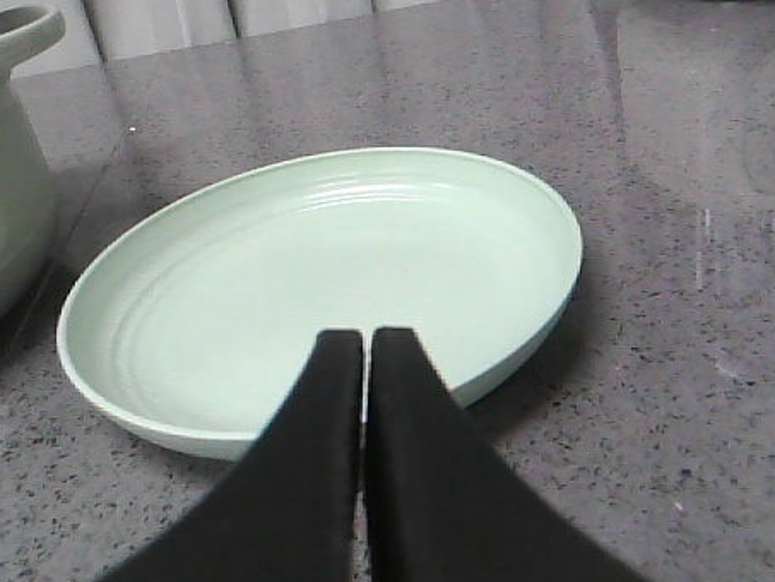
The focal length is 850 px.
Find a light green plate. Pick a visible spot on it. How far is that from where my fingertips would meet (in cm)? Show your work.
Where the fingertips would meet: pixel (367, 394), depth ≈ 12.0 cm
Light green plate: pixel (187, 329), depth ≈ 33.8 cm
Ahead = object depth − fingertip depth = 33.8 − 12.0 = 21.8 cm
Right of the fingertips ≈ -7.1 cm
Down from the fingertips ≈ 2.8 cm
Straight-line distance = √(ahead² + right² + down²) = √(21.8² + (-7.1)² + 2.8²) = 23.1 cm
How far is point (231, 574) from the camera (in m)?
0.063
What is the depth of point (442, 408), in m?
0.093
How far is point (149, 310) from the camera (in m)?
0.350
